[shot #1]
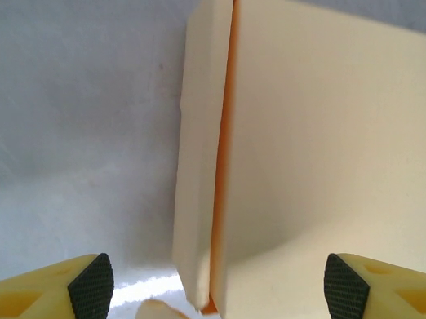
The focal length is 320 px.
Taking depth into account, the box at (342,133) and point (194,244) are 6.4 cm apart.
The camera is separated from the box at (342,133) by 11.1 cm.
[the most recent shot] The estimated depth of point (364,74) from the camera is 11.2 cm.
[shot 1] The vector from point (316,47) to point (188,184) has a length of 6.4 cm.
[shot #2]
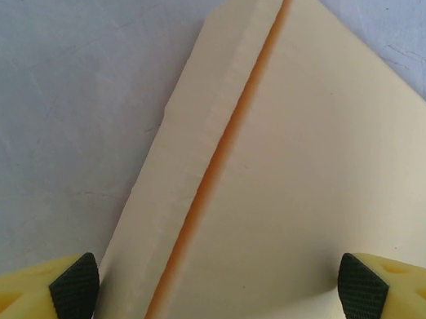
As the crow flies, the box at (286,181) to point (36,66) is 7.8 cm.
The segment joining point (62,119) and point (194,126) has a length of 4.6 cm.
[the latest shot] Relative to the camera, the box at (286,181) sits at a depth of 8.3 cm.
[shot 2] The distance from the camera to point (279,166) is 8.1 cm.
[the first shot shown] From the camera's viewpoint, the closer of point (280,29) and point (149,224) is point (280,29).
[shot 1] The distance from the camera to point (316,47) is 10.4 cm.
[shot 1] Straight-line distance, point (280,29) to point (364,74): 3.7 cm.
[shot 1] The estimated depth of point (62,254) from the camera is 13.1 cm.
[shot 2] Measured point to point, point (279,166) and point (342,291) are 4.2 cm apart.
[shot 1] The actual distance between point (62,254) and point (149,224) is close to 3.7 cm.
